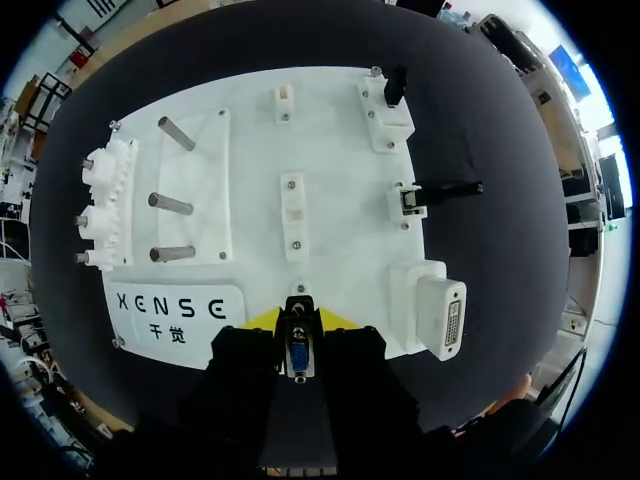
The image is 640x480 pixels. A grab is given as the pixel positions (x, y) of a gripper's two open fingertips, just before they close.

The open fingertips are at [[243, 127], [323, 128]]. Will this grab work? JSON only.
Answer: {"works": false, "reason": "misses"}

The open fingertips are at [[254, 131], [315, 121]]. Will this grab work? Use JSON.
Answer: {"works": false, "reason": "misses"}

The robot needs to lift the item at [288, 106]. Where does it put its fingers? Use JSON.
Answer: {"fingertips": [[262, 105], [307, 103]]}

